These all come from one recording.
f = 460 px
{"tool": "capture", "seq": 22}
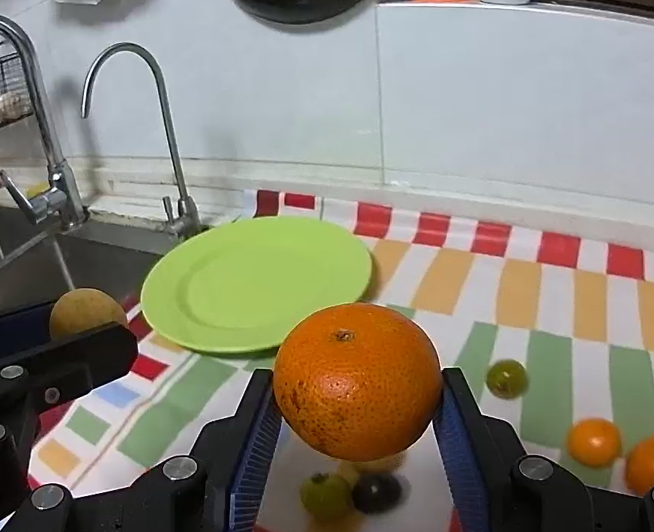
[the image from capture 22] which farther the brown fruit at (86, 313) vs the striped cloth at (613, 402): striped cloth
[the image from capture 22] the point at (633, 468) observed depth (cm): 20.7
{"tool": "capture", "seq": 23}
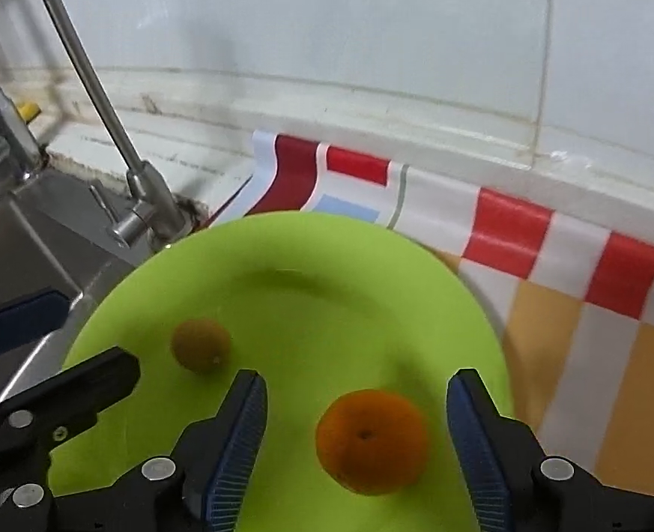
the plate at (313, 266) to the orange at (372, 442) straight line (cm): 10.7
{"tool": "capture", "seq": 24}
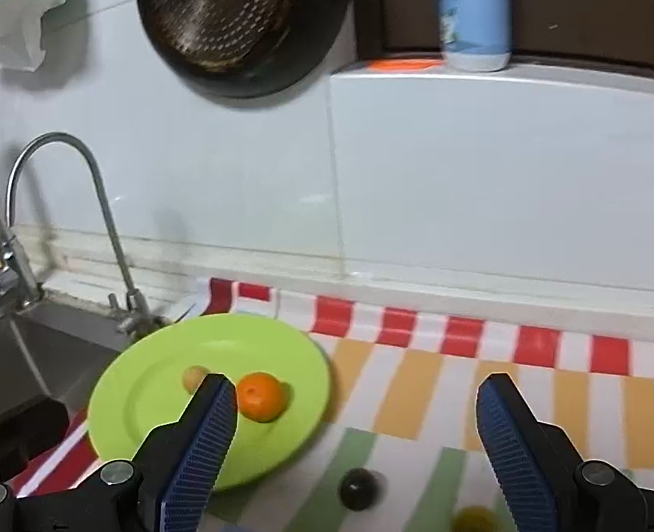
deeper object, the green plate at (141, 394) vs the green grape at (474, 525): green plate
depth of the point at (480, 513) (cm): 24.8
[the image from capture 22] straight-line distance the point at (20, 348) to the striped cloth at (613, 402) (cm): 34.6
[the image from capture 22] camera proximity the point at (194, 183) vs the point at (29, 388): point at (29, 388)
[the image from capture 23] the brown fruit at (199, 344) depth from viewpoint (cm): 20.5
